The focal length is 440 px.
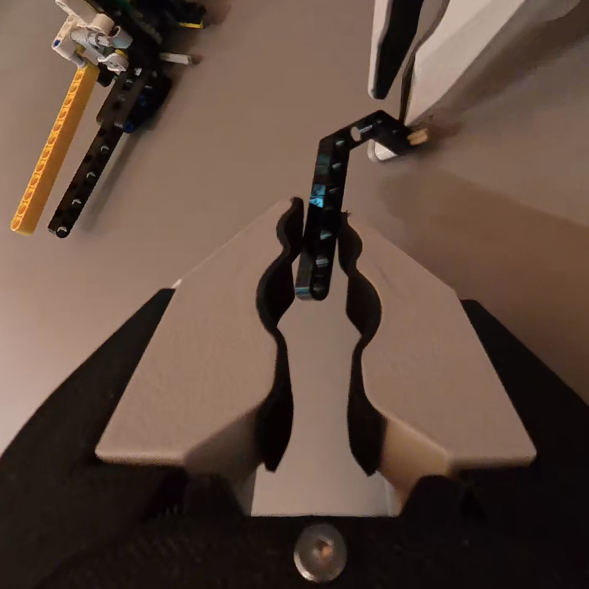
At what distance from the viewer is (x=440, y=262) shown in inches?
6.06

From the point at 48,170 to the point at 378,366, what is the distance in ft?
0.737

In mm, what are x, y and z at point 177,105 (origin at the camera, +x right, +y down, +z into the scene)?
(-63, -105, 237)

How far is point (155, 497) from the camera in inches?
2.51

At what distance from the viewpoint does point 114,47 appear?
0.232 m

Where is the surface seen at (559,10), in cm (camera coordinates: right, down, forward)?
(8.9, -9.6, 13.2)

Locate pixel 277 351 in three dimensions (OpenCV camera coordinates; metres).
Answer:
(-0.003, 0.010, 0.083)

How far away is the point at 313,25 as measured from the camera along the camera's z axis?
0.674 ft

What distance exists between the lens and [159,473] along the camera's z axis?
6.7cm

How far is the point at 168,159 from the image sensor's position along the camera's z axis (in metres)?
0.230

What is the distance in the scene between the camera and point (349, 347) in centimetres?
16.3

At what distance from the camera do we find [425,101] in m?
0.139

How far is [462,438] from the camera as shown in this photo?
0.221ft
